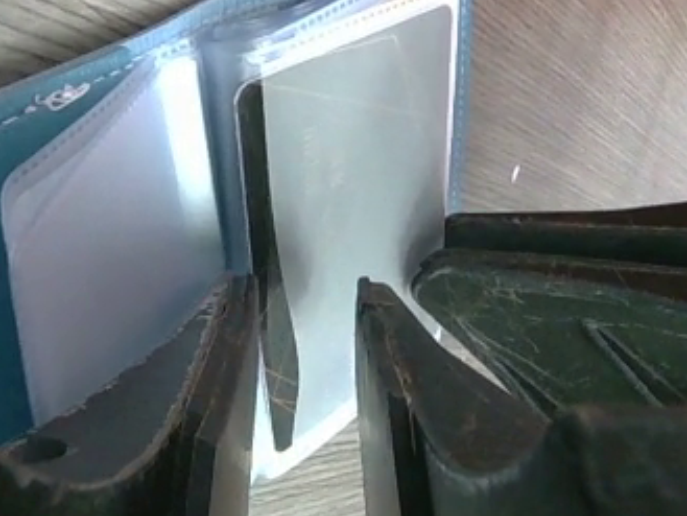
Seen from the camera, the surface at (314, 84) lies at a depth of 14 centimetres.
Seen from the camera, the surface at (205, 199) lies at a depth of 14 centimetres.
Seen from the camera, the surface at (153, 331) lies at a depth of 14 centimetres.
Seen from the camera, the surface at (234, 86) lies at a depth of 13 centimetres.
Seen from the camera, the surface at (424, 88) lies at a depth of 17 centimetres.
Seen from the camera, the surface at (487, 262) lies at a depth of 18 centimetres.
